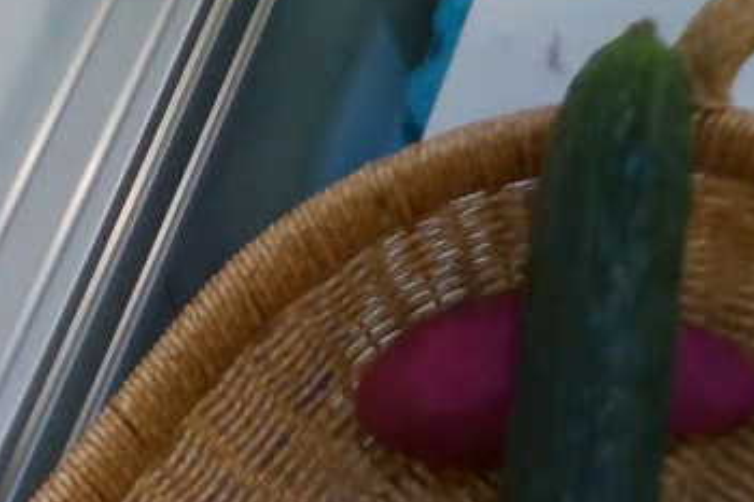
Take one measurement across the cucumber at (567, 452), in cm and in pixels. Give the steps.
Physical size ≈ 3.7 cm
Opposite edges: (507, 446), (662, 463)
Apparent size = √((662 − 507)² + (463 − 446)²) = 156 px
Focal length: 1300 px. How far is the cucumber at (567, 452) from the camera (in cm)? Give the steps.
Depth = focal length × physical size ÷ apparent size = 1300 × 3.7 ÷ 156 = 30.8 cm
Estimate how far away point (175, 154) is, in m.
0.570
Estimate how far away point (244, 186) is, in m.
0.645
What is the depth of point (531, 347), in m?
0.321
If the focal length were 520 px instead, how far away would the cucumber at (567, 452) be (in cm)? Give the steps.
Depth = focal length × physical size ÷ apparent size = 520 × 3.7 ÷ 156 = 12.3 cm
